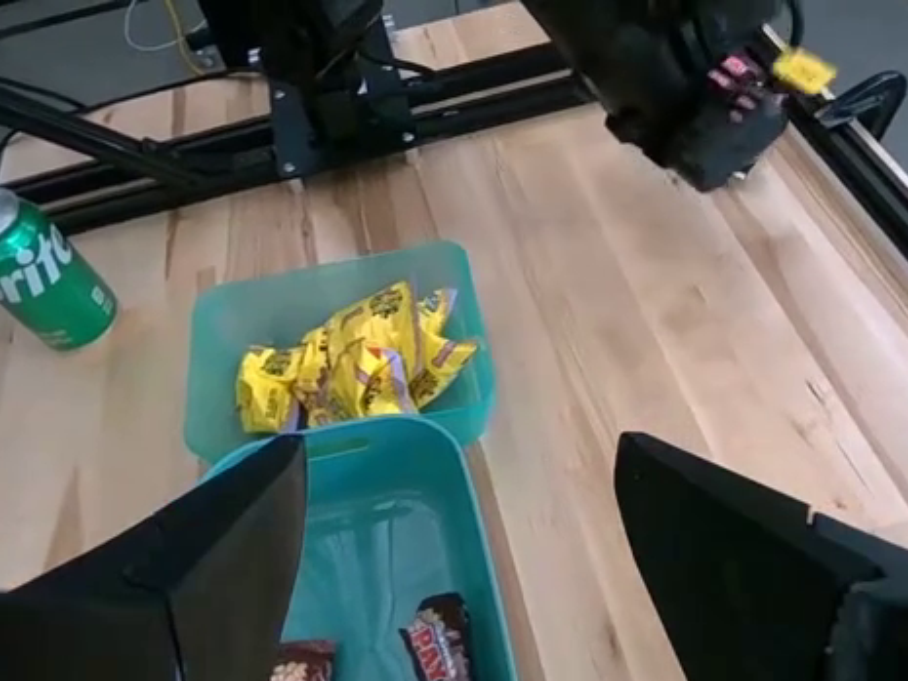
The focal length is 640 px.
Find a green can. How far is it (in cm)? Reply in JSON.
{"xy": [10, 250], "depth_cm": 41.6}
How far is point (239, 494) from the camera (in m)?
0.078
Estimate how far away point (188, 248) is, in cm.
54.7
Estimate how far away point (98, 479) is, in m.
0.439
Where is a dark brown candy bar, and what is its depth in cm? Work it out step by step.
Location: (434, 637)
Opposite edges: (408, 652), (468, 646)
Size in pixels = √((468 - 408)² + (652 - 646)²) = 60 px
Physical size ≈ 3.3 cm
Depth = focal length × physical size / size in pixels = 640 × 3.3 / 60 = 35.2 cm
